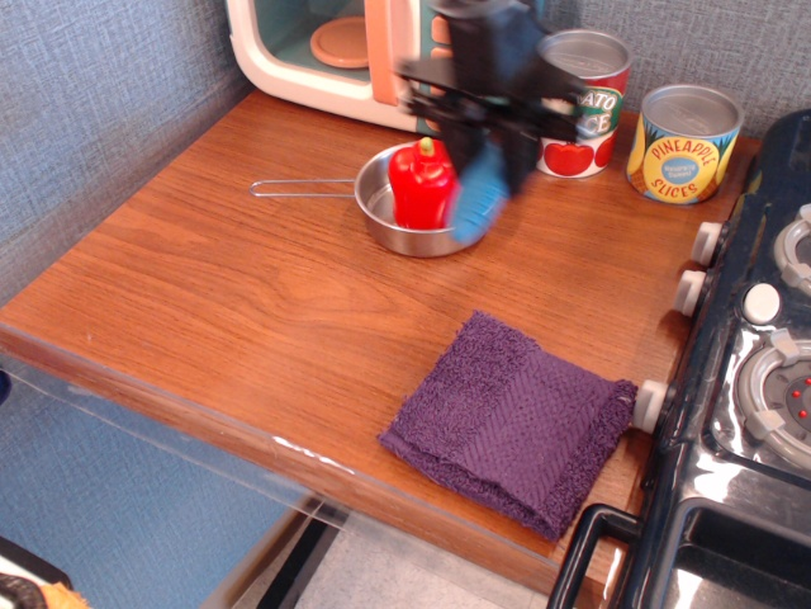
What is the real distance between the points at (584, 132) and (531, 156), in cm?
2.8
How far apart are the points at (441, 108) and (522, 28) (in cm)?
5.4
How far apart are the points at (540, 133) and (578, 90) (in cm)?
3.2
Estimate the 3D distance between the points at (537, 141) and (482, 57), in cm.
5.2
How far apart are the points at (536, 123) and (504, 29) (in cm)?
4.7
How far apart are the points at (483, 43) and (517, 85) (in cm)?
2.8
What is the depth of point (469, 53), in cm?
34.6
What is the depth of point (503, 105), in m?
0.377
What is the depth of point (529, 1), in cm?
35.4
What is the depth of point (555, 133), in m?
0.364
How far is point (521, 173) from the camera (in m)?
0.383
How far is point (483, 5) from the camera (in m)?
0.320
